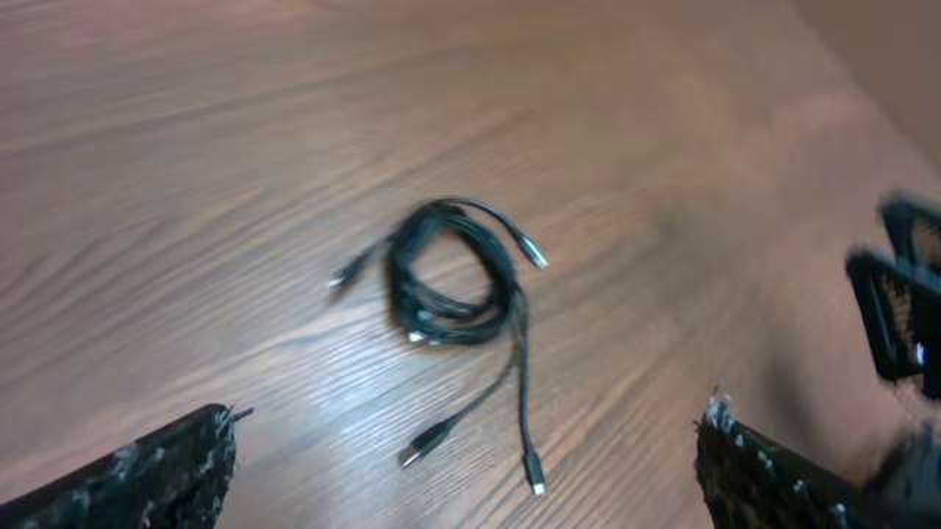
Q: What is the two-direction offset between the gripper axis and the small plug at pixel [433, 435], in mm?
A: left by 29 mm and down by 198 mm
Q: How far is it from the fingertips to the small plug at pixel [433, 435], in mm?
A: 278 mm
